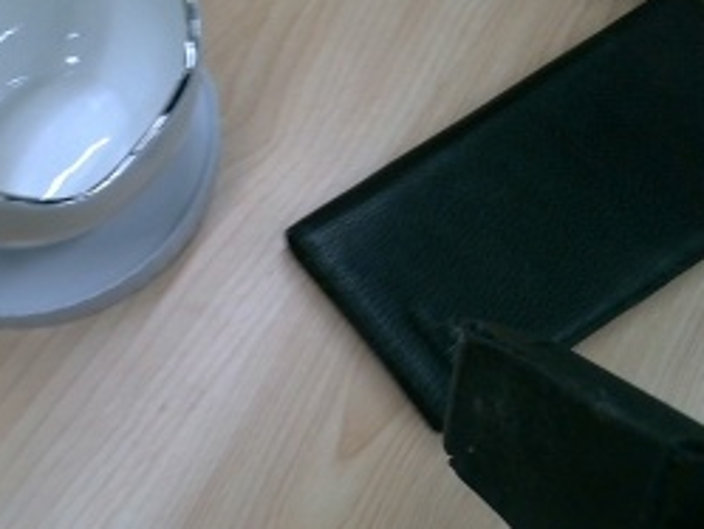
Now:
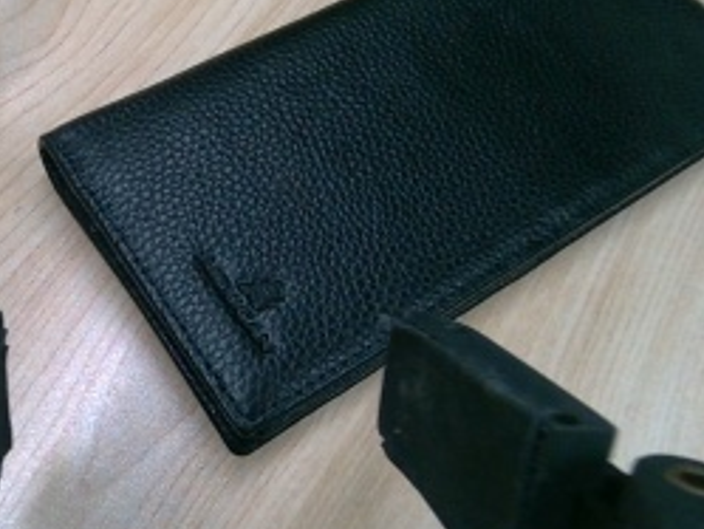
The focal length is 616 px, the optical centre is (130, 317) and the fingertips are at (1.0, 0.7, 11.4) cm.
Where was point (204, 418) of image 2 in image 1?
[413, 410]
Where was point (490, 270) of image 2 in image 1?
[612, 306]
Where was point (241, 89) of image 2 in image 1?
[421, 182]
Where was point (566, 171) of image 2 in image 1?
[673, 230]
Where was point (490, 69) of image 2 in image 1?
[614, 152]
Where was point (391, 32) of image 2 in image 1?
[534, 129]
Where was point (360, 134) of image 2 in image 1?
[511, 212]
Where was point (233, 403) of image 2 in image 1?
[433, 400]
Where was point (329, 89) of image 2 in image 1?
[486, 180]
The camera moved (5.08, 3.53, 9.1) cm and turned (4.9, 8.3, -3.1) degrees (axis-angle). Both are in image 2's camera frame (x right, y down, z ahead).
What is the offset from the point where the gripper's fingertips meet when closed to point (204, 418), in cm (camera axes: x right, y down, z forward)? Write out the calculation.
Same point in image 1: (413, 410)
Lens distortion: small
With the camera's turn undone = (413, 410) rotated by (-4.9, -8.3, 3.1) degrees = (308, 471)
Shift in x = 308 - 204 = 104 px
Pixels from centre = 308 - 130 = 178 px
Depth = (focal length * move right - pixels from centre * move ahead) / shift = (616 * 5.08 - 178 * 9.1) / 104 = (3129.28 - 1619.8) / 104 = 1509.48 / 104 = 14.5 cm
Right of the camera = (x - centre x) * depth / focal length = (204 - 130) * 14.5 / 616 = 1.7 cm
Down from the camera = (y - centre y) * depth / focal length = (418 - 317) * 14.5 / 616 = 2.4 cm
From the fingertips = (right, down, depth) - fingertips = (1.7, 2.4, 14.5) - (1.0, 0.7, 11.4) = (0.7, 1.7, 3.1) cm
Between the fingers? no
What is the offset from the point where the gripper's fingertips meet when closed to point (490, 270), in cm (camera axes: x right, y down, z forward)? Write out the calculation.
Same point in image 1: (612, 306)
Lens distortion: small
With the camera's turn undone = (612, 306) rotated by (-4.9, -8.3, 3.1) degrees = (482, 379)
Shift in y = 379 - 270 = 109 px
Pixels from centre = 379 - 317 = 62 px
Depth = (focal length * move down - pixels from centre * move ahead) / shift = (616 * 3.53 - 62 * 9.1) / 109 = (2174.48 - 564.2) / 109 = 1610.28 / 109 = 14.8 cm
Right of the camera = (x - centre x) * depth / focal length = (490 - 130) * 14.8 / 616 = 8.6 cm
Down from the camera = (y - centre y) * depth / focal length = (270 - 317) * 14.8 / 616 = -1.1 cm
From the fingertips = (right, down, depth) - fingertips = (8.6, -1.1, 14.8) - (1.0, 0.7, 11.4) = (7.6, -1.8, 3.4) cm
Between the fingers? no
